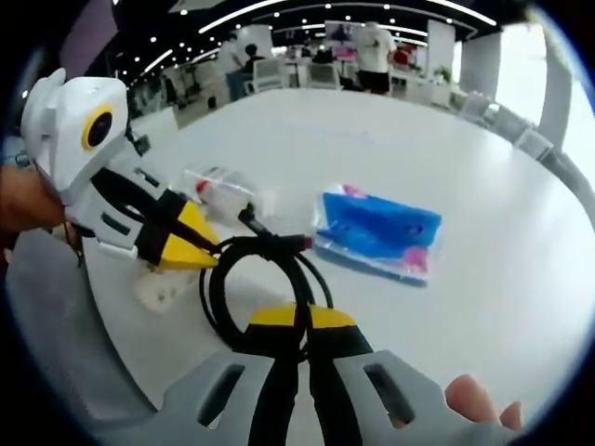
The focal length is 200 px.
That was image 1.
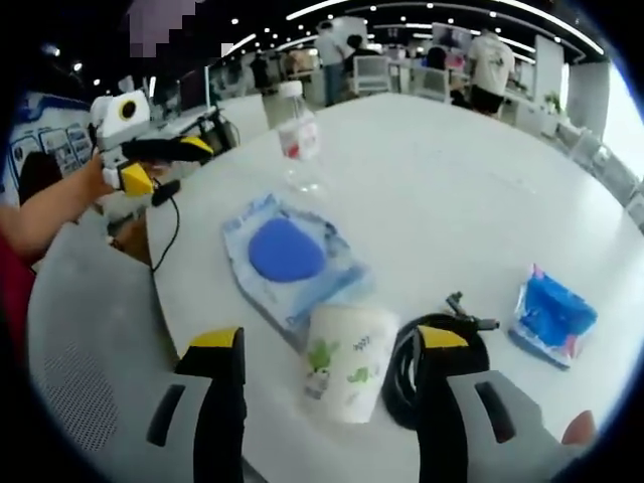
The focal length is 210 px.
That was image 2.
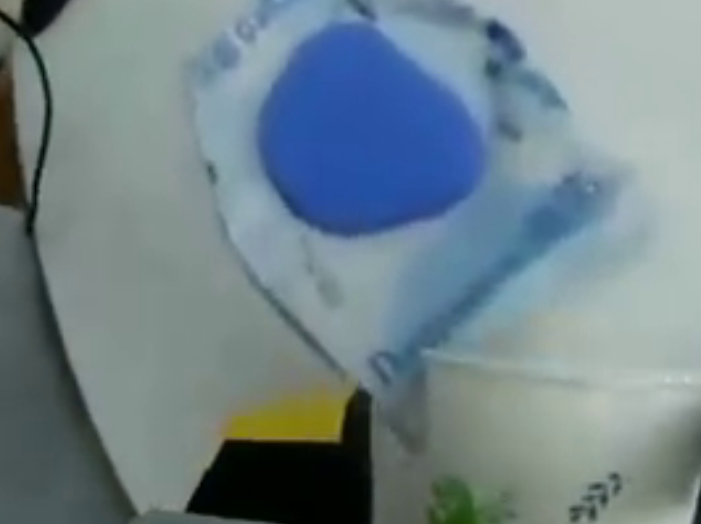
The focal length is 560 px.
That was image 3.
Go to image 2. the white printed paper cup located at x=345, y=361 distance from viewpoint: 116mm
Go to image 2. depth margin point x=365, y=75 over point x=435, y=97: 344mm
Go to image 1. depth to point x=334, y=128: 448mm
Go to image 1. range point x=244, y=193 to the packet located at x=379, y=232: 161mm
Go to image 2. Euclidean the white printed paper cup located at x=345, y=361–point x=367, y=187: 273mm
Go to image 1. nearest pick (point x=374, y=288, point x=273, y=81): point x=374, y=288
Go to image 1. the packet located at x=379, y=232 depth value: 198mm
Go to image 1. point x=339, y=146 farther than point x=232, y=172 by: 132mm
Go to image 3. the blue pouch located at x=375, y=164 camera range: 198mm
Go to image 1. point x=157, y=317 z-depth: 157mm
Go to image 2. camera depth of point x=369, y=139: 467mm
